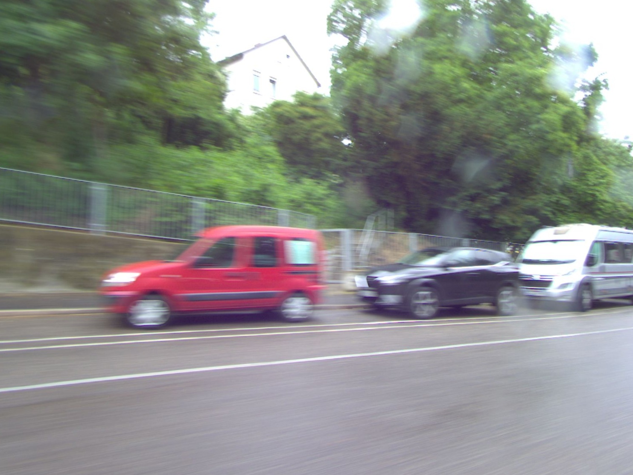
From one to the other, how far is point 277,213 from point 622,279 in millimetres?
11455

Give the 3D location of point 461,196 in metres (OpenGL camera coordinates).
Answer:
(5.39, 1.47, -15.57)

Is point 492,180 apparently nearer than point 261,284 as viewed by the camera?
No

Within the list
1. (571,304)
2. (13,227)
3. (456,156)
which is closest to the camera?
(13,227)

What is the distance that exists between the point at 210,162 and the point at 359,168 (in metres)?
6.02

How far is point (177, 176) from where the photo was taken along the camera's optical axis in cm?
1206

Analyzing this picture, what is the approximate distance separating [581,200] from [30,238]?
21.3m

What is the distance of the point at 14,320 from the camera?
6.93 meters

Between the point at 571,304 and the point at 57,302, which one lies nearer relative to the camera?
the point at 57,302

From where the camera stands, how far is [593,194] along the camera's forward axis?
17883 millimetres

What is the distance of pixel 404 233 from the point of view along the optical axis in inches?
655

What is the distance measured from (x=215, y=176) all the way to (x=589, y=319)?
33.4ft

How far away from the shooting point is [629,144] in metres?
21.6

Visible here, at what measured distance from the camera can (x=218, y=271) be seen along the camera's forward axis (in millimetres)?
7355

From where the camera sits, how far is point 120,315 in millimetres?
7378

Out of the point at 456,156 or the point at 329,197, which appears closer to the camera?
the point at 456,156

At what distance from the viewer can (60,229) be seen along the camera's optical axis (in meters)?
9.67

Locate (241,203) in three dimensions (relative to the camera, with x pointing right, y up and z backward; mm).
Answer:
(-2093, 902, -11853)

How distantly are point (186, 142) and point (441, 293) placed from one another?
48.4 ft

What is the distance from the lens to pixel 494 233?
17.1 meters

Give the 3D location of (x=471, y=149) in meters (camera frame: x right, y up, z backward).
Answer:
(5.50, 2.99, -14.87)

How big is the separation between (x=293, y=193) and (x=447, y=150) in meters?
5.58

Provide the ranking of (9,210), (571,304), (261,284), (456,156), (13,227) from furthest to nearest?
1. (456,156)
2. (571,304)
3. (9,210)
4. (13,227)
5. (261,284)
